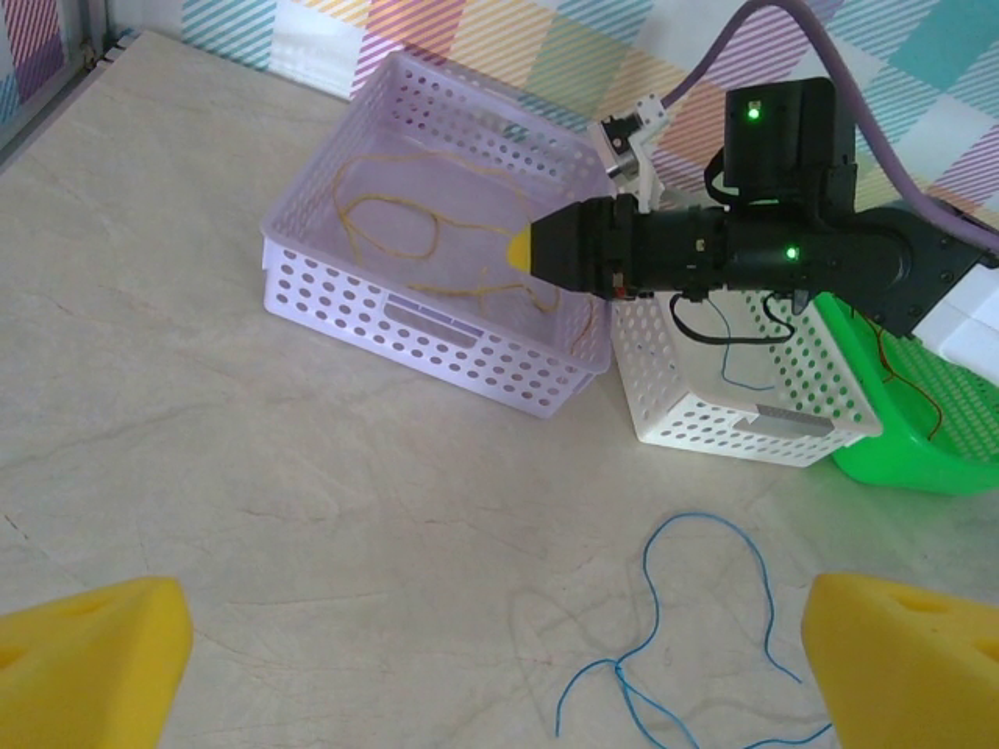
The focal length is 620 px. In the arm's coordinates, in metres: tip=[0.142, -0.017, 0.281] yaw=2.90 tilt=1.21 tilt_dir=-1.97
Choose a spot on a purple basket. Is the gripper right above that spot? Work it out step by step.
Purple basket: pixel (406, 320)
Spot straight below the gripper: below the picture
Offset right in the picture ≈ 0.021 m
Offset up in the picture ≈ 0.278 m
Picture right, in the arm's axes = (cos(yaw), sin(yaw)) = (cos(2.90), sin(2.90)) = (-0.971, 0.239)
Picture up, in the arm's axes = (-sin(yaw), cos(yaw)) = (-0.239, -0.971)
Move = offset right × picture right + offset up × picture up = 0.021 × (-0.971, 0.239) + 0.278 × (-0.239, -0.971) = (-0.087, -0.265) m
Goal = tip + move = (0.142, -0.017) + (-0.087, -0.265) = (0.055, -0.282) m
Distance to move = √((-0.087)² + (-0.265)²) = 0.279 m
Lined up (within 0.02 m)? 0.279 ≥ 0.02, so no
